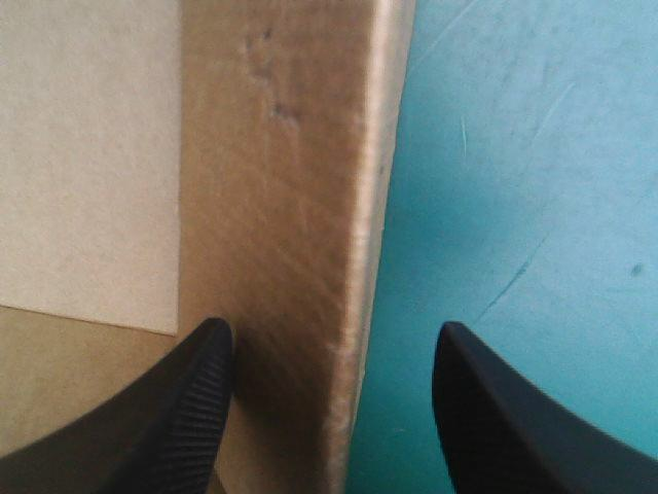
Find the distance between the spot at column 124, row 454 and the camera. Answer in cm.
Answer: 6.7cm
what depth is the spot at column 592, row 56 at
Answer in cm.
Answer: 16.4cm
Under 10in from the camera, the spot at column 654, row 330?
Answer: Yes
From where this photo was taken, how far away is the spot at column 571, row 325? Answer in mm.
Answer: 184mm
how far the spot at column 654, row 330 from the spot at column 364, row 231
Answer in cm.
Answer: 14.8cm
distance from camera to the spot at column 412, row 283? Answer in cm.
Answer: 19.0cm
